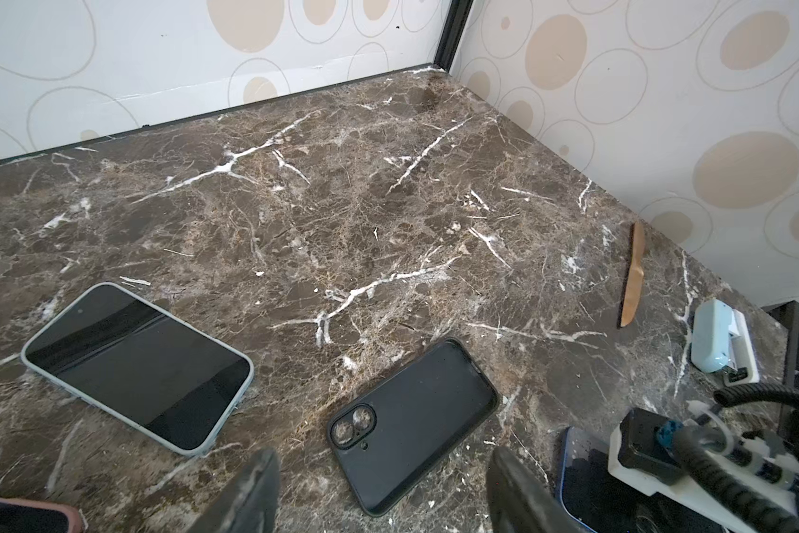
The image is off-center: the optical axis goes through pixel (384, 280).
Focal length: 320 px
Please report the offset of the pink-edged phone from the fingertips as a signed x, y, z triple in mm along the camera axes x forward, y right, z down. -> (89, -202, 81)
